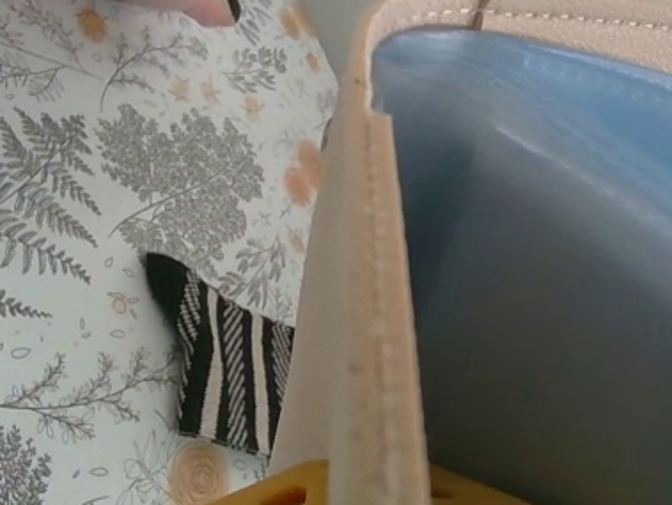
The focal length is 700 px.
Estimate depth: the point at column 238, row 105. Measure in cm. 48.5 cm
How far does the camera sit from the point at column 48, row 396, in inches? 11.2 in
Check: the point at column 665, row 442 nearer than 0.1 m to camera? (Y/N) Y
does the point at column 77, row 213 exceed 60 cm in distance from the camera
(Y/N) N
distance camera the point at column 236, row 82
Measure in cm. 49.3 cm
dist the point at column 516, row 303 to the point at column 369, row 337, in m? 0.027 m
